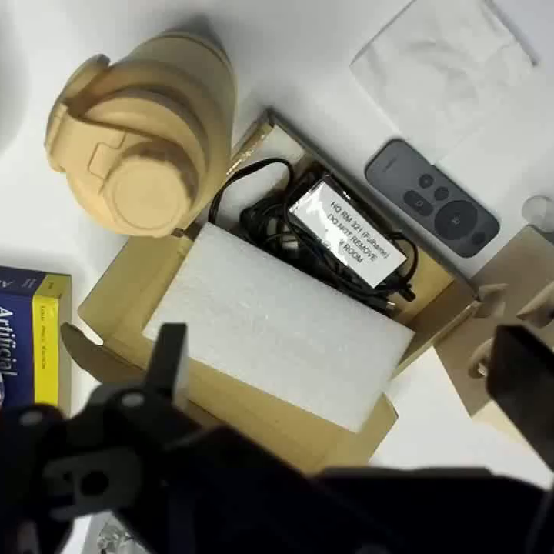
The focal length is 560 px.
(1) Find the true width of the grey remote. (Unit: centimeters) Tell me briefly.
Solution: I'd say 4.6 cm.
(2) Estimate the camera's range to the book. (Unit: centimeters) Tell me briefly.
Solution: Looks like 51.0 cm.
